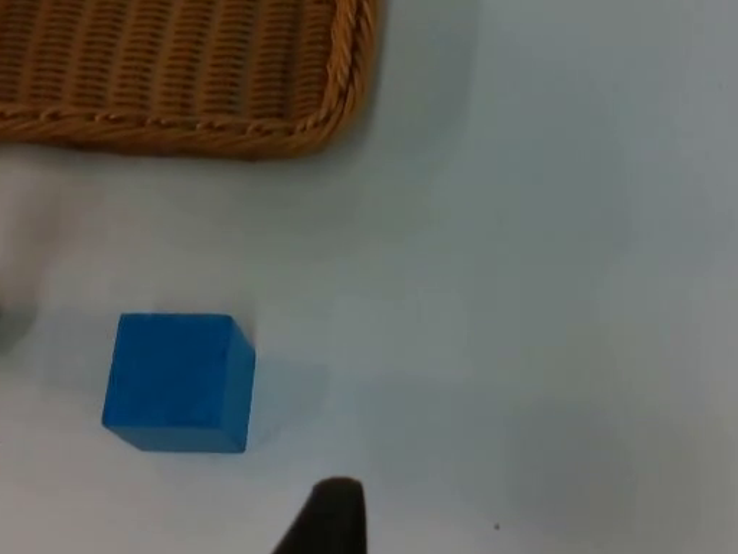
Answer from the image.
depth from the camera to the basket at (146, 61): 48 centimeters
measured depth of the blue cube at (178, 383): 37 centimeters
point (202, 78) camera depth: 48 centimeters
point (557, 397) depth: 40 centimeters
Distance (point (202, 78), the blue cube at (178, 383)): 18 centimeters
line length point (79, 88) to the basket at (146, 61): 4 centimeters
